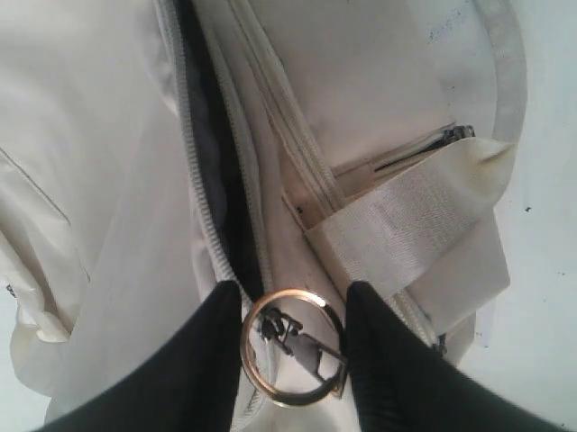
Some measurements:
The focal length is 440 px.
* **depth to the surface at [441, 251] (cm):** 18
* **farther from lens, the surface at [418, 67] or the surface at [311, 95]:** surface at [418, 67]
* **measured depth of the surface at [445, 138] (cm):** 22
